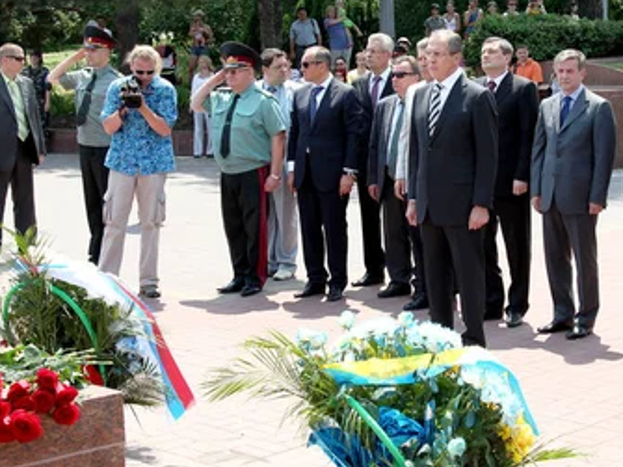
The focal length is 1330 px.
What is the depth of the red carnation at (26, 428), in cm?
443.8
